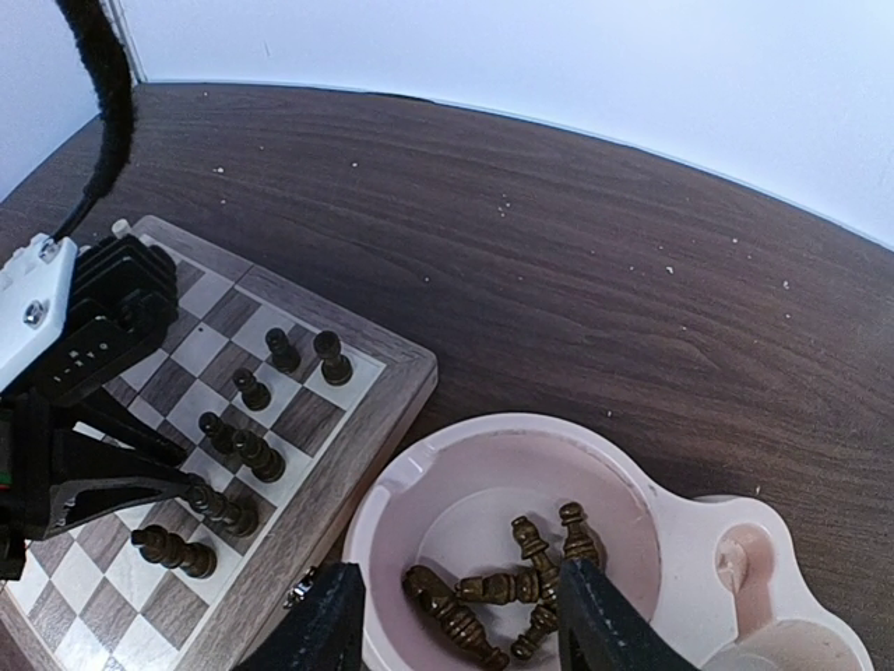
Operator: Alignment to the pink double bowl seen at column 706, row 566, two components please: lateral and vertical.
Robot: Roughly 4.2 in to the right and 2.8 in down.
Operator: Measured only along the gripper's pointing direction, how far away from the fingertips is the board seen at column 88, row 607?
Robot: About 1.2 in along the axis.
Operator: My fingers vs the board: how far apart, left to right?
Robot: 7.5 in to the left or so.
Operator: how far forward must the claw go to be level with the pink double bowl
Robot: Approximately 2.0 in.
Operator: According to the camera on the gripper, do we move up or down to point at the board?
Robot: Down, as the camera sees it.
